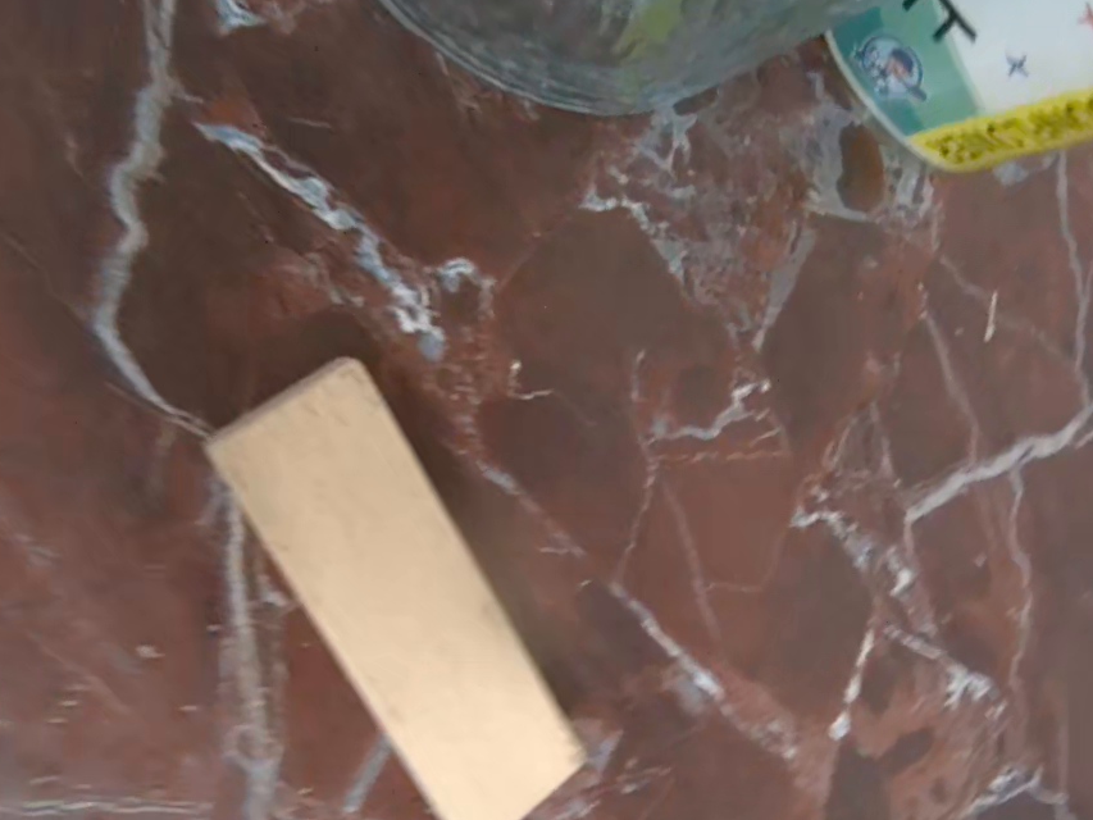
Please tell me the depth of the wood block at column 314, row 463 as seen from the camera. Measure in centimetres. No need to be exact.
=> I'd estimate 15 cm.
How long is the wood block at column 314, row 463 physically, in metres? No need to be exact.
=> My estimate is 0.09 m.
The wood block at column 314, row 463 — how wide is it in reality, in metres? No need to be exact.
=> The wood block at column 314, row 463: about 0.03 m.
